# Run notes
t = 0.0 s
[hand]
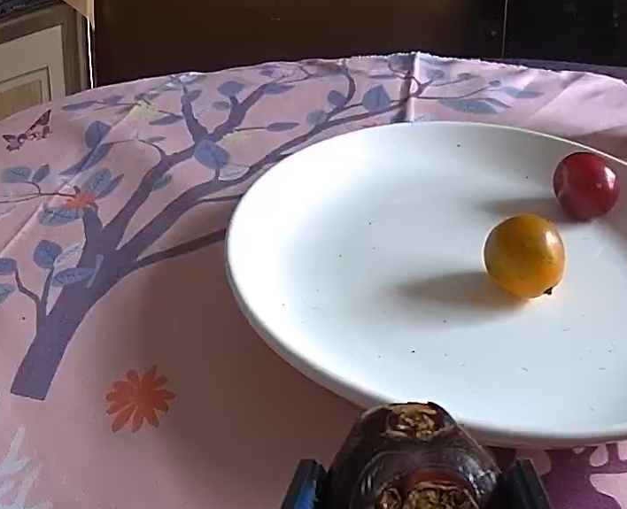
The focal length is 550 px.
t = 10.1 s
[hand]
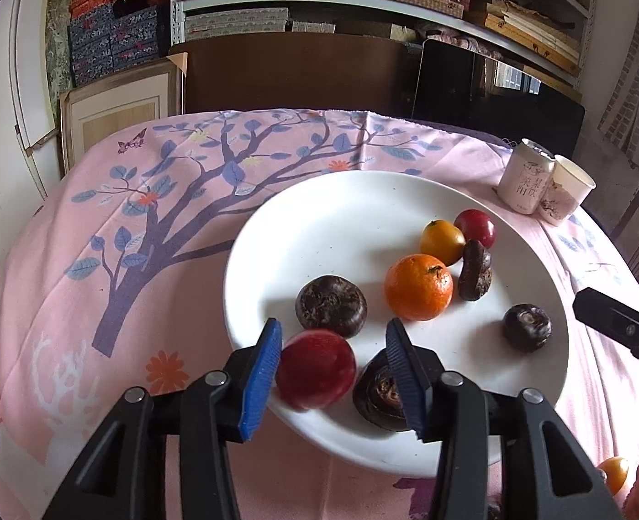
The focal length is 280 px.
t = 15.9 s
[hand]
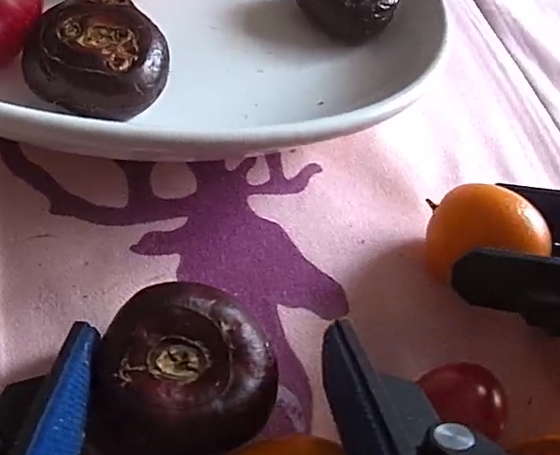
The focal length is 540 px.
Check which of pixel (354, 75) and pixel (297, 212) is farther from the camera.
pixel (354, 75)

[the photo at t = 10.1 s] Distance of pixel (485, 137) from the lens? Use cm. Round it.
49

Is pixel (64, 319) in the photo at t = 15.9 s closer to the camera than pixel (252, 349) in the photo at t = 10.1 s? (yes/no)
no

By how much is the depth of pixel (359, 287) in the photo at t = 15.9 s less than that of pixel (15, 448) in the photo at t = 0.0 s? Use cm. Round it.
4

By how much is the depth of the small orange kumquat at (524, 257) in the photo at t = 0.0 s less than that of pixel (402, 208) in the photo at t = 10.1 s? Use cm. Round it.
4

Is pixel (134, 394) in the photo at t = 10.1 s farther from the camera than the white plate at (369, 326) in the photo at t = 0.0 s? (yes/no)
no

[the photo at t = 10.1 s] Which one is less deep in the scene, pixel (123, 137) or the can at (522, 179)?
can at (522, 179)

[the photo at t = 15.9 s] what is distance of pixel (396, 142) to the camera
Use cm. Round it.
20

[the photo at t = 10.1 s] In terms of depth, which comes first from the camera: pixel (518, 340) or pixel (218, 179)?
pixel (518, 340)

